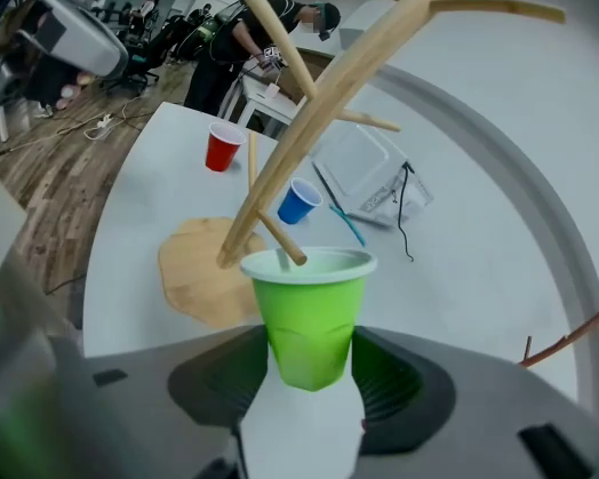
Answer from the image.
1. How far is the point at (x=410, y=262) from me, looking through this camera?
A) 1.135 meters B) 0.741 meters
B) 0.741 meters
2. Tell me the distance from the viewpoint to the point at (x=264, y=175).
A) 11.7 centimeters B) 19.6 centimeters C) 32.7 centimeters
A) 11.7 centimeters
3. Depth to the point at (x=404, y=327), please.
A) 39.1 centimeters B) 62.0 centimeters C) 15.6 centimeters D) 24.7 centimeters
A) 39.1 centimeters
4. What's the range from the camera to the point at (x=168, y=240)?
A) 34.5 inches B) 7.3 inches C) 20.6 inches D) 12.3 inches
B) 7.3 inches
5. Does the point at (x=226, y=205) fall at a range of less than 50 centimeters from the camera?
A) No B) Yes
B) Yes
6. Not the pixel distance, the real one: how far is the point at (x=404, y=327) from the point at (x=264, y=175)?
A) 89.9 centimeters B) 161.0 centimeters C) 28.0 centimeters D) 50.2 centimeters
D) 50.2 centimeters
